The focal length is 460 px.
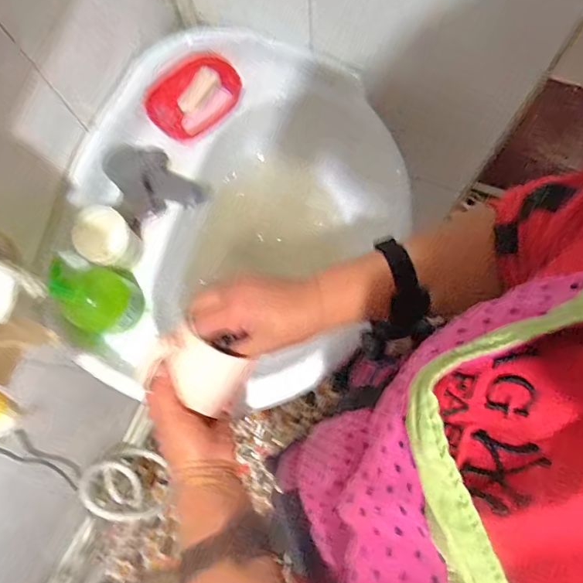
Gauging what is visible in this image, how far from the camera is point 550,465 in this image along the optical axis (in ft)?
0.607

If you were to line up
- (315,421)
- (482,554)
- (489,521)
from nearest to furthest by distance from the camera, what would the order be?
(482,554)
(489,521)
(315,421)

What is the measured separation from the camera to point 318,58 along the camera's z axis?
2.405 ft

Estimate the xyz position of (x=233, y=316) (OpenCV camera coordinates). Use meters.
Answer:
(-0.051, 0.023, 0.405)

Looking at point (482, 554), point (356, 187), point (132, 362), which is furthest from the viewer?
point (356, 187)

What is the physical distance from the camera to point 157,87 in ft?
2.320

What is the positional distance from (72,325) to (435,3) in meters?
0.664

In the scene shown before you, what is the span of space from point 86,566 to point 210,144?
1.013 meters

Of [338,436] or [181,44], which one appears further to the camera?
[181,44]

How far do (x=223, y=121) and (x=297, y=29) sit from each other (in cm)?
18.3

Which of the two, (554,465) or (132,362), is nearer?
(554,465)

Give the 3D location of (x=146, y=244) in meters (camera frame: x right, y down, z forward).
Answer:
(-0.226, -0.071, 0.737)

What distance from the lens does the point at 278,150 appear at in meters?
0.750

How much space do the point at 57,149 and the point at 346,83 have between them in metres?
0.437

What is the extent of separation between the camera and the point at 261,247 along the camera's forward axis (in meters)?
0.781

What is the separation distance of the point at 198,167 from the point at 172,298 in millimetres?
211

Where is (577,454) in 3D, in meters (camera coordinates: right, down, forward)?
(0.116, 0.066, 0.180)

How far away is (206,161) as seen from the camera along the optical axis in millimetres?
750

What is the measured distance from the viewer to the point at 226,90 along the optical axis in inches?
28.95

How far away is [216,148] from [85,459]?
34.60 inches

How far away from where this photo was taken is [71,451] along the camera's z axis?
116.2 cm

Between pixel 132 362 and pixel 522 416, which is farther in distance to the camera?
pixel 132 362

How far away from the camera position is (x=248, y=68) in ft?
2.400
